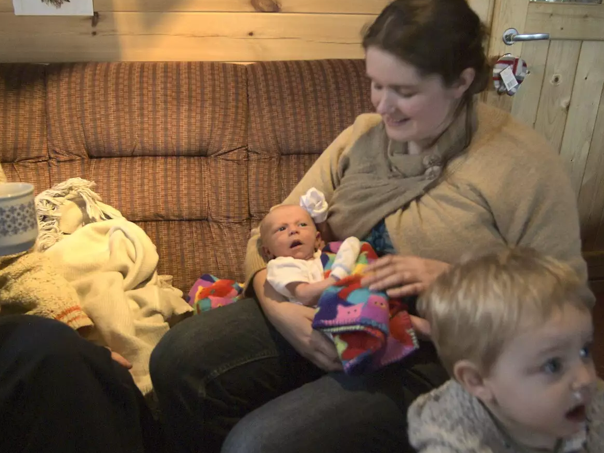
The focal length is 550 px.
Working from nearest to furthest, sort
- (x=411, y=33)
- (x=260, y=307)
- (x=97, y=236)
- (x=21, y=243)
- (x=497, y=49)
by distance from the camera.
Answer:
(x=21, y=243) → (x=411, y=33) → (x=260, y=307) → (x=97, y=236) → (x=497, y=49)

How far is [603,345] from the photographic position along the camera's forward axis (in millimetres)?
2187

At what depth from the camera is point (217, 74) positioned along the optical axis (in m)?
1.87

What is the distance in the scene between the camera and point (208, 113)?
1814 mm

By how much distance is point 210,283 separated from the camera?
1631 mm

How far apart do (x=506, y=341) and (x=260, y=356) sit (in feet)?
1.90

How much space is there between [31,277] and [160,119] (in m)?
0.75

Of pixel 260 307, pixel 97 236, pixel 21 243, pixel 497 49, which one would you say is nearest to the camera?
pixel 21 243

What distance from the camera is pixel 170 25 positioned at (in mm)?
1964

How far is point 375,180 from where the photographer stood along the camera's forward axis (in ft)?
4.27

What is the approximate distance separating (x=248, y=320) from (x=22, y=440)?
512 millimetres

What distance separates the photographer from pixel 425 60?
1.08 m

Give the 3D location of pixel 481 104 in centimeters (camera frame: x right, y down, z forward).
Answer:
(41, -28, 126)

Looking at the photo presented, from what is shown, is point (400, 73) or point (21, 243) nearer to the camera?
point (21, 243)

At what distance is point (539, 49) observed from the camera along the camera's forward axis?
2.15 m

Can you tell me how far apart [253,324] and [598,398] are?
2.28ft

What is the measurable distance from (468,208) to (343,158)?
0.39 m

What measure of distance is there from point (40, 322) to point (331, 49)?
4.91 ft

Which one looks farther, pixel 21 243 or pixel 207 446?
pixel 207 446

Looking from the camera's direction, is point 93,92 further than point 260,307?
Yes

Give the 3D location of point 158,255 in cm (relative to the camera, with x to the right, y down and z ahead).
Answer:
(-46, 9, 176)

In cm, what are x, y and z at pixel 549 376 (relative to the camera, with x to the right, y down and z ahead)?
(36, 22, 82)

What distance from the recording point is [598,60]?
2.20 m
